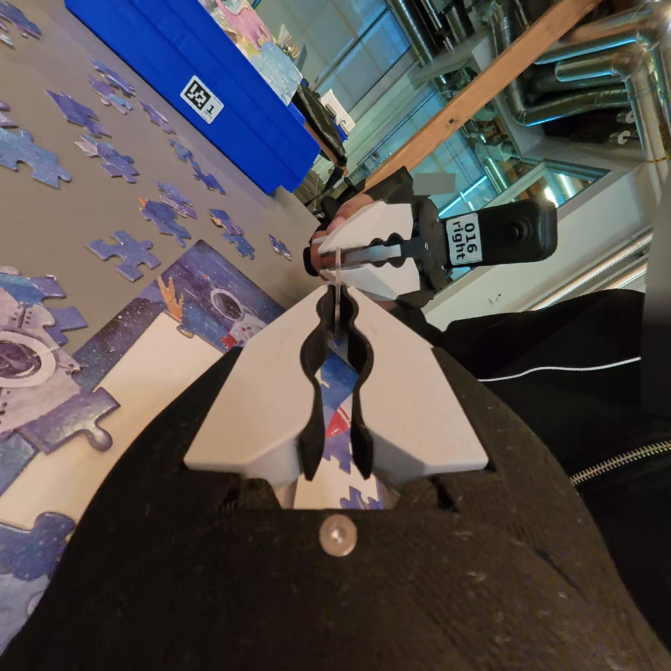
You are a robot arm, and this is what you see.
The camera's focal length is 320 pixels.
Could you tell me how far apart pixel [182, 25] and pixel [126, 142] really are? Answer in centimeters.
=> 18.5
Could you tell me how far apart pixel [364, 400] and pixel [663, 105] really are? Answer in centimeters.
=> 313.9
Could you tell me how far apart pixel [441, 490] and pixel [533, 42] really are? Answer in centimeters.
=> 333.2
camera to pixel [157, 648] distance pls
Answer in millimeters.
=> 42
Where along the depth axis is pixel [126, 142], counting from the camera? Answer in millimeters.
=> 252
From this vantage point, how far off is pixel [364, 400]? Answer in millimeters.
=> 79
